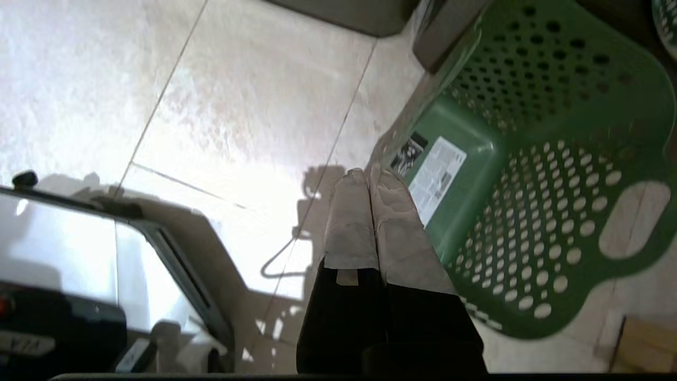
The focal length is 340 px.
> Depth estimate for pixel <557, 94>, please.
approximately 20.6 in
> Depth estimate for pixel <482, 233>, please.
approximately 24.4 in
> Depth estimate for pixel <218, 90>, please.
approximately 25.5 in
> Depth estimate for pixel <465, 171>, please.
approximately 27.9 in
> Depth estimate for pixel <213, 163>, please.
approximately 25.1 in
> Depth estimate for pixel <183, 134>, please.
approximately 25.0 in
